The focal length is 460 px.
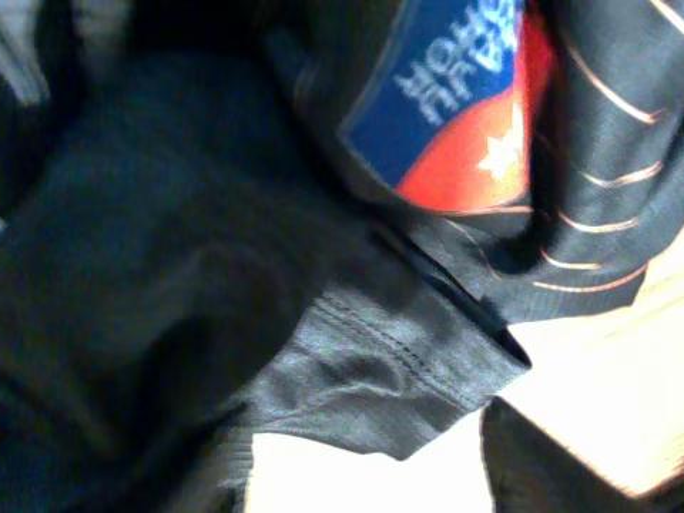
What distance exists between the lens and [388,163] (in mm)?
57

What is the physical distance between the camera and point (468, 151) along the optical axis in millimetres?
59

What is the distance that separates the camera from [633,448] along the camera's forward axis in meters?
0.18

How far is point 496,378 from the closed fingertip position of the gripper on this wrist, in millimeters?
38

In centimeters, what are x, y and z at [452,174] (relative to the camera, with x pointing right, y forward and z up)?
(1.5, 6.1, 1.1)

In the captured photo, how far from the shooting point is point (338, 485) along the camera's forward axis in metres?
0.14

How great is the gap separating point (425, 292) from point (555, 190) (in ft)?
0.13

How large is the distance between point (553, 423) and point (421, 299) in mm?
95

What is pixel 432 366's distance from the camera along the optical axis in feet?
0.35

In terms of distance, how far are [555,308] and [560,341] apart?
30 mm

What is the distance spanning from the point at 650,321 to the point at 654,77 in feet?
0.40

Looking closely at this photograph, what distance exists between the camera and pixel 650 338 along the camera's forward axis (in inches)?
6.05

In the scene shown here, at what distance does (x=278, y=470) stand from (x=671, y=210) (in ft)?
0.39

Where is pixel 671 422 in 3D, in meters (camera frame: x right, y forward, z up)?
(0.135, 0.180, -0.068)

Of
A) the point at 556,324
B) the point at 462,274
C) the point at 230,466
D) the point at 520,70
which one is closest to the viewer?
the point at 520,70

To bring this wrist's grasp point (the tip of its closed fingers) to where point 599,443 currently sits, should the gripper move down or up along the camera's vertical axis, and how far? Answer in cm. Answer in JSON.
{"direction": "down", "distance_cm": 3.9}

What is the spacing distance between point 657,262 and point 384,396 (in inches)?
3.85

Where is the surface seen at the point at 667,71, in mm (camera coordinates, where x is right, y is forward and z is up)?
(43, 58, 24)

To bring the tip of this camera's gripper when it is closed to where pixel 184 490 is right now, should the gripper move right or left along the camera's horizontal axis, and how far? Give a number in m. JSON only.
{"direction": "left", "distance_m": 0.026}

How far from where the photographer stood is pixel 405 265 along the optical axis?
10.0 centimetres

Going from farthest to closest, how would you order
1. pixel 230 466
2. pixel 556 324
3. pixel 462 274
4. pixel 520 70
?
pixel 556 324 > pixel 462 274 > pixel 230 466 > pixel 520 70

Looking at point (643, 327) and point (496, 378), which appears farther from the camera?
point (643, 327)

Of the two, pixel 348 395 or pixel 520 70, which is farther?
pixel 348 395

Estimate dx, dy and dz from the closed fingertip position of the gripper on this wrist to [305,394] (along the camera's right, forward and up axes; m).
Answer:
(-0.013, 0.013, 0.002)

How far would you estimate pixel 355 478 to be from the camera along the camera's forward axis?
14.4cm

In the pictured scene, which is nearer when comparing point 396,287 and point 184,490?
point 184,490

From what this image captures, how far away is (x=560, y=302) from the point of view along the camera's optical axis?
117 mm
